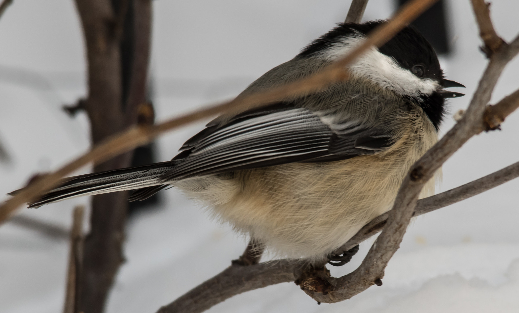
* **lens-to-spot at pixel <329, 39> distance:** 233 mm
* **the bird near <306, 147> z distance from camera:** 196 mm
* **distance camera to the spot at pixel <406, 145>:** 205 mm
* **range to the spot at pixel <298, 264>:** 212 mm
